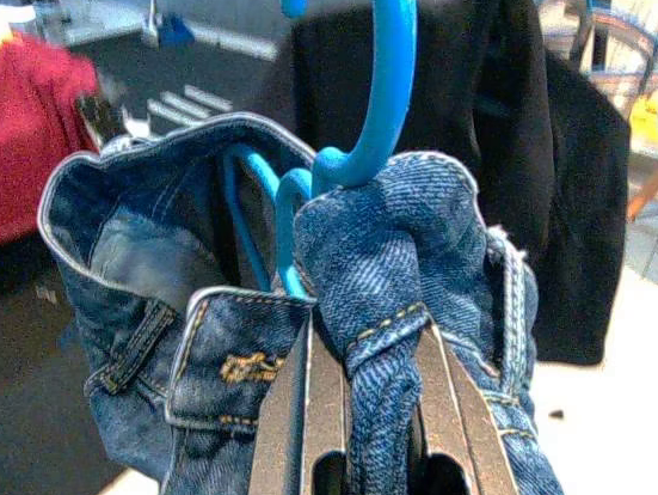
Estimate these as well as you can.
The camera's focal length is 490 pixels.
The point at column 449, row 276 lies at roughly 10.5 cm from the camera.
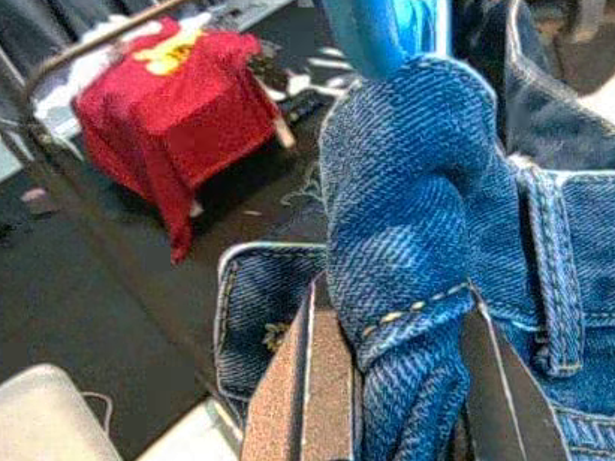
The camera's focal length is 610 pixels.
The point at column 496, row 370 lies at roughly 7.4 cm from the camera.
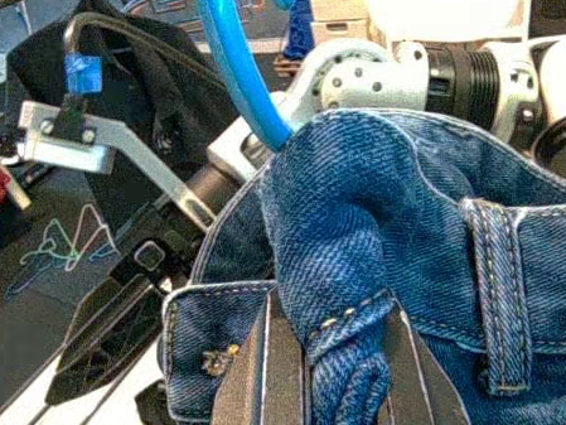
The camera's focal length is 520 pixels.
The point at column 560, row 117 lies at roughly 30.5 cm from the camera.
